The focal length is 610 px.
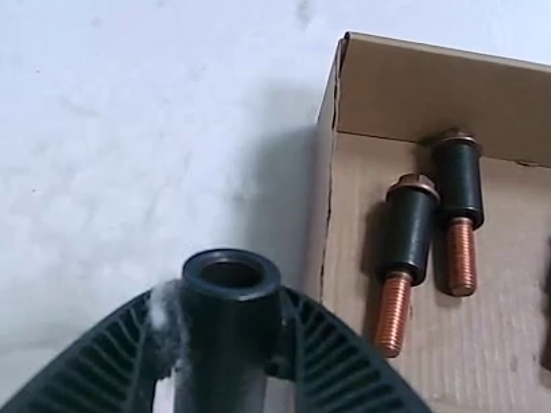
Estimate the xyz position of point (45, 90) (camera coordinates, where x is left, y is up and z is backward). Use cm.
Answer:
(10.8, 5.5, -28.3)

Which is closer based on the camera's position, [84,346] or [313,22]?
[84,346]

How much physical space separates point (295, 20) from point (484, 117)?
135 millimetres

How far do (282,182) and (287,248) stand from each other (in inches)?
1.41

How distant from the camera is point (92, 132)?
0.270m

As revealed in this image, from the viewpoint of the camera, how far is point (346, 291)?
0.744ft

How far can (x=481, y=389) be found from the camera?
0.212m

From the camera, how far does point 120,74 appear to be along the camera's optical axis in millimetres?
298

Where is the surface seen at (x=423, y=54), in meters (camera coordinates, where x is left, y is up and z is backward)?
(-0.056, 0.058, -0.234)

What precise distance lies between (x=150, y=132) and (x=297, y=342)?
0.184 metres

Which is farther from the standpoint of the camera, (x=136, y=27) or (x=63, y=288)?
(x=136, y=27)

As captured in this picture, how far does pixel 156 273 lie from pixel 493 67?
149 mm

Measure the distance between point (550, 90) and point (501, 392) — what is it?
0.378 ft

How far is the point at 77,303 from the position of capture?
8.54 inches

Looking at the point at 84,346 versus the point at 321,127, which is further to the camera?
the point at 321,127

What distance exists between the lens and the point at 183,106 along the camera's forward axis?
0.289 meters

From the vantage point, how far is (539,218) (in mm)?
260

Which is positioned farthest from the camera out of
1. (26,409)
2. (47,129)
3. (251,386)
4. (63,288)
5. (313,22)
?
(313,22)

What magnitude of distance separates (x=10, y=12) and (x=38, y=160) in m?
0.109

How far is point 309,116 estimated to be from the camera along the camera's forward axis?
29.7 cm

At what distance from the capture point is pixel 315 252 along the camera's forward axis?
205mm

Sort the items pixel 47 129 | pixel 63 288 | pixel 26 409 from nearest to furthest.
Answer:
1. pixel 26 409
2. pixel 63 288
3. pixel 47 129

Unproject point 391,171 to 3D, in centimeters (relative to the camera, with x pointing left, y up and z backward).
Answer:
(-5.0, 1.5, -26.5)
